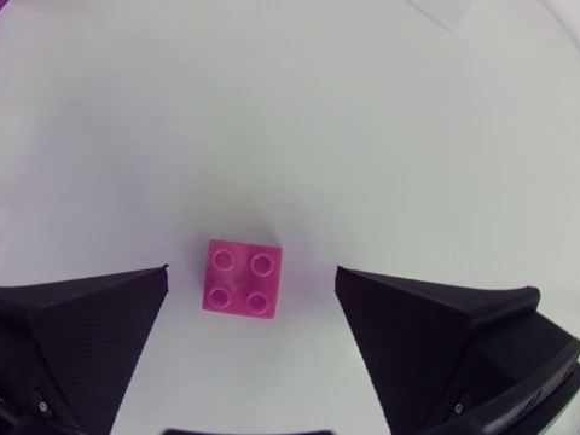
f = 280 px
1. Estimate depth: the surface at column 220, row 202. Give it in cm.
13.4
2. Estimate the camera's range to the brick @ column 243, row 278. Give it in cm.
11.3
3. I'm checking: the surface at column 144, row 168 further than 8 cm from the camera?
Yes
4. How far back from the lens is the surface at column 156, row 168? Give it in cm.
13.4
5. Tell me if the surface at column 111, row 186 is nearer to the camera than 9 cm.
No
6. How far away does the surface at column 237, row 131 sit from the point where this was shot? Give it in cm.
13.8
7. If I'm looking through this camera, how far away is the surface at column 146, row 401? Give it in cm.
11.9
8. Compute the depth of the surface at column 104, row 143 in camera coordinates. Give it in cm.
13.4
